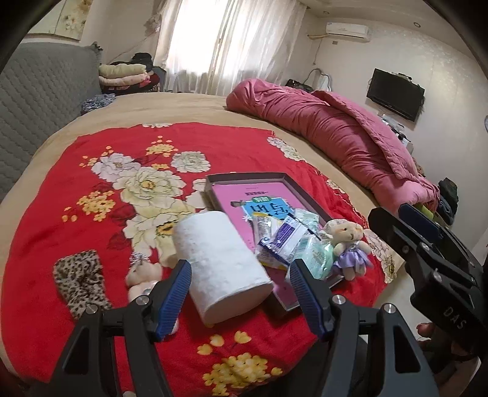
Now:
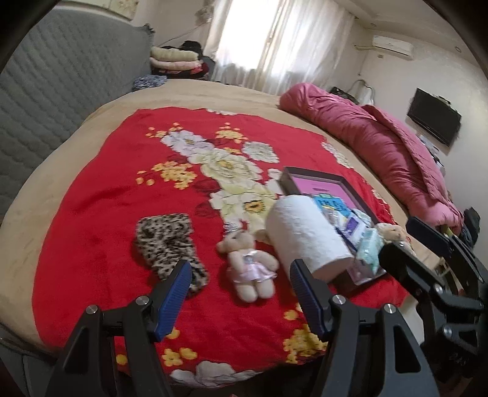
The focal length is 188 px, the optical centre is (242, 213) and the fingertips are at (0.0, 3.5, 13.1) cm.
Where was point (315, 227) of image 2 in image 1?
[212, 252]
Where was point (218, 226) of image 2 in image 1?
[128, 257]
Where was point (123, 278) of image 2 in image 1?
[52, 317]
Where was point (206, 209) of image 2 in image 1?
[119, 240]
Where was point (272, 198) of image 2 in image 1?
[190, 215]
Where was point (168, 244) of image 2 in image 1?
[81, 282]
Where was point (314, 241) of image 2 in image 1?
[207, 271]
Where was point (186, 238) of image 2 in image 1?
[94, 275]
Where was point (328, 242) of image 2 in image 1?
[228, 270]
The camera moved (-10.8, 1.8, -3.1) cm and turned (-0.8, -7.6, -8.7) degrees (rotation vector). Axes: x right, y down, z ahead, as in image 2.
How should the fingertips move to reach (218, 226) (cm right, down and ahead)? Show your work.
Same point in image 1: (128, 257)
Lens distortion: too large to triangulate
Estimated depth ≈ 28.9 cm
Right of the camera = (x - centre x) × depth / focal length = (218 - 242) × 28.9 / 188 = -3.7 cm
Down from the camera = (y - centre y) × depth / focal length = (226 - 213) × 28.9 / 188 = 2.0 cm
Offset = (right, down, depth) - fingertips = (-3.7, 2.0, 28.9) - (0.0, 3.5, 13.1) = (-3.7, -1.5, 15.8) cm
Between the fingers? no
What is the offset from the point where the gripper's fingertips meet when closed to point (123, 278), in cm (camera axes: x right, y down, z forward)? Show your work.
Same point in image 1: (52, 317)
Lens distortion: too large to triangulate
Estimated depth ≈ 18.9 cm
Right of the camera ≈ -14.8 cm
Down from the camera ≈ 8.1 cm
Offset = (right, down, depth) - fingertips = (-14.8, 8.1, 18.9) - (0.0, 3.5, 13.1) = (-14.8, 4.6, 5.8) cm
Between the fingers? no
